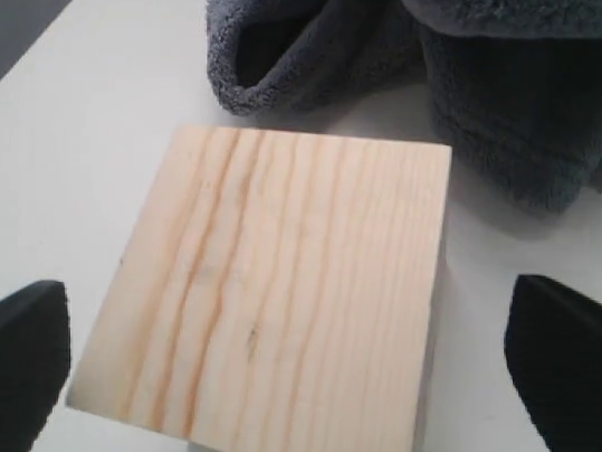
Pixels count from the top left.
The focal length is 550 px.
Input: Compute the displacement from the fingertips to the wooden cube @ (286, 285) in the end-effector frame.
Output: 1 millimeter to the left, 6 millimeters up and 11 millimeters forward
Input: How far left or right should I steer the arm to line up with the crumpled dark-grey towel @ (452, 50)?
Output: 59 millimeters to the right
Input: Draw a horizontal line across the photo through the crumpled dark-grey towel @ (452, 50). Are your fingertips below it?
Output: yes
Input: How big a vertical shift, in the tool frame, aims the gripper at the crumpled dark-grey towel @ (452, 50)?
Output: 50 millimeters up
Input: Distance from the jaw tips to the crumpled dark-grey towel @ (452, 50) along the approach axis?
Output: 101 millimeters
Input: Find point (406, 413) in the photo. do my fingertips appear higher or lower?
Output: higher
